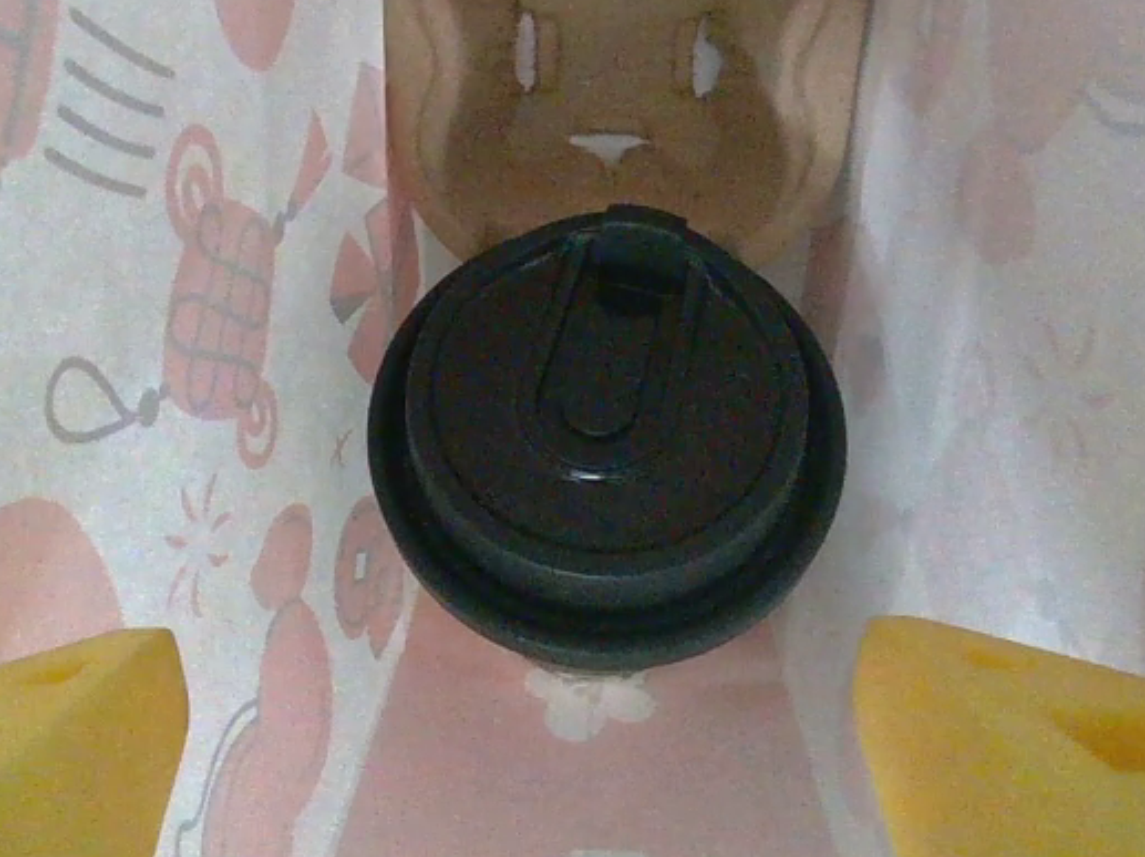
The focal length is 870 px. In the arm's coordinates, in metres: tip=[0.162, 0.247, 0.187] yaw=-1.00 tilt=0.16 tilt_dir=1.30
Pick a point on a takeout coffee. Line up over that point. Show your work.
Takeout coffee: pixel (607, 459)
Where the gripper would land: (553, 430)
Error right in the picture ≈ 0.009 m
Error up in the picture ≈ -0.004 m
Picture right, in the arm's axes = (cos(yaw), sin(yaw)) = (cos(-1.00), sin(-1.00)) = (0.540, -0.841)
Picture up, in the arm's axes = (-sin(yaw), cos(yaw)) = (0.841, 0.540)
Move = error right × picture right + error up × picture up = 0.009 × (0.540, -0.841) + (-0.004) × (0.841, 0.540) = (0.001, -0.010) m
Target = tip + move = (0.162, 0.247) + (0.001, -0.010) = (0.163, 0.237) m
Length of the move = √(0.001² + (-0.010)²) = 0.010 m
Lined up to begin with (within 0.02 m)? 0.010 < 0.02, so yes
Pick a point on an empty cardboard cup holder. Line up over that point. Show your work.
Empty cardboard cup holder: pixel (619, 49)
Where the gripper would land: (553, 430)
Error right in the picture ≈ 0.012 m
Error up in the picture ≈ 0.063 m
Picture right, in the arm's axes = (cos(yaw), sin(yaw)) = (cos(-1.00), sin(-1.00)) = (0.540, -0.841)
Picture up, in the arm's axes = (-sin(yaw), cos(yaw)) = (0.841, 0.540)
Move = error right × picture right + error up × picture up = 0.012 × (0.540, -0.841) + 0.063 × (0.841, 0.540) = (0.059, 0.024) m
Target = tip + move = (0.162, 0.247) + (0.059, 0.024) = (0.221, 0.271) m
Length of the move = √(0.059² + 0.024²) = 0.064 m
Lined up to begin with (within 0.02 m)? 0.064 ≥ 0.02, so no
